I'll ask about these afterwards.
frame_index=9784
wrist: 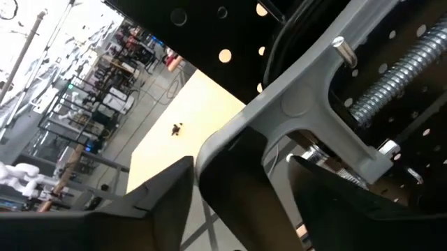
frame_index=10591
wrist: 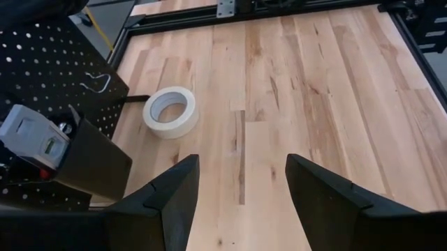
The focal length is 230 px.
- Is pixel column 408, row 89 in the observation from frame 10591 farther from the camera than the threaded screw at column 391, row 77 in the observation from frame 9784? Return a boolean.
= True
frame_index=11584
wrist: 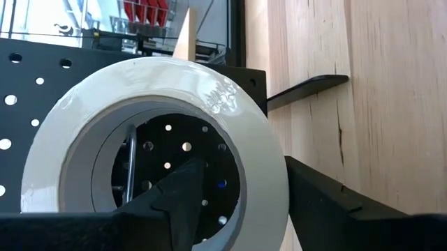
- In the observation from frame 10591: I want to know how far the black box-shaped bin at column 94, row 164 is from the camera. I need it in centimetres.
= 30.8
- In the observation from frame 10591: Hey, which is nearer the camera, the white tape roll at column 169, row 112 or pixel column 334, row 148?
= pixel column 334, row 148
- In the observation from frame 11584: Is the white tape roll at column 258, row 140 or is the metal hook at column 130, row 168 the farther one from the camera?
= metal hook
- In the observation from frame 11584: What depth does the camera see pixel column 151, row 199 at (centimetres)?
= 6.4
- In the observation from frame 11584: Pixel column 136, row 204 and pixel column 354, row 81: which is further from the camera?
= pixel column 354, row 81
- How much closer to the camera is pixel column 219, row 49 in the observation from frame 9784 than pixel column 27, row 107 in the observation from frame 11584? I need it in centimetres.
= 3.2
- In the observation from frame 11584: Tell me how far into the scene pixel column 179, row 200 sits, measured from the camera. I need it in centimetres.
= 6.5
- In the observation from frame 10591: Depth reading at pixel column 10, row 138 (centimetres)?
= 19.1
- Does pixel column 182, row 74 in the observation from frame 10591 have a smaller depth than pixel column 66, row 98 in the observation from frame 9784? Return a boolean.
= True
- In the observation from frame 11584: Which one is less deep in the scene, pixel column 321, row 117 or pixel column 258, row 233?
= pixel column 258, row 233
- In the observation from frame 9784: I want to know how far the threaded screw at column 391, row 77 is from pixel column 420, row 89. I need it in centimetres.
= 4.5
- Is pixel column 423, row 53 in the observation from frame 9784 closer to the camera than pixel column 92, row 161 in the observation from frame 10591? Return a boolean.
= True
